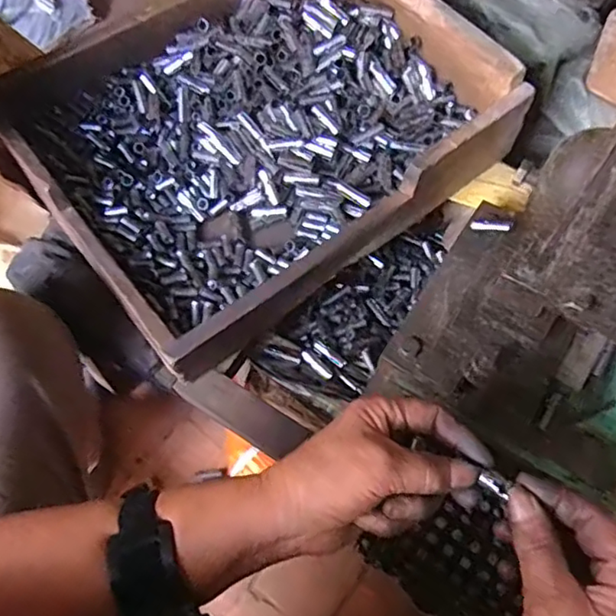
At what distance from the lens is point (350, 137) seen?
25.17 inches

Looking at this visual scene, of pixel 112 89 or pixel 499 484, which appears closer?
pixel 499 484

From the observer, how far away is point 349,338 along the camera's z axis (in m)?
0.64

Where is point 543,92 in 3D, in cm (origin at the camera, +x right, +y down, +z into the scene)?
(27.5, -25.2, 69.1)

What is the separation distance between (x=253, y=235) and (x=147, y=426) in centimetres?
40.5

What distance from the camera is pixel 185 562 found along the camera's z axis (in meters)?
0.32

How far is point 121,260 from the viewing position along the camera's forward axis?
563 millimetres

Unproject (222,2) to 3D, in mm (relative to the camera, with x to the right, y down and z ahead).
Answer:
(-96, -345, 667)

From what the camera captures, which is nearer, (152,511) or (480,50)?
(152,511)

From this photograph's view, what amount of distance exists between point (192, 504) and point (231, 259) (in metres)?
0.31

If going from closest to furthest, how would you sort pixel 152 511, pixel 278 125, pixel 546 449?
pixel 152 511, pixel 546 449, pixel 278 125

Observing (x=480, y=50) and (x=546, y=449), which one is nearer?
(x=546, y=449)

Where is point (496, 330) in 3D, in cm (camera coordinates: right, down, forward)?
(16.3, 1.9, 51.6)

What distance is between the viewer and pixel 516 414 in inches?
19.91

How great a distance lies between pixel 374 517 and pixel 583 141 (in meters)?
0.26

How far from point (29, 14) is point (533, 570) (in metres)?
1.29

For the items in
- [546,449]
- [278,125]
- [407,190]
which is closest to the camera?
[546,449]

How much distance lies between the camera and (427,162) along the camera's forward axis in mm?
554

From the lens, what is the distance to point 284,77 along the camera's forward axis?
2.105 feet

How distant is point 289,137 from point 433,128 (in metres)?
0.16

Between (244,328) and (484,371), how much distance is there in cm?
21.4

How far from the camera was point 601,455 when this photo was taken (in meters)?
0.49

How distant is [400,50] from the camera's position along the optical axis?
0.66 m
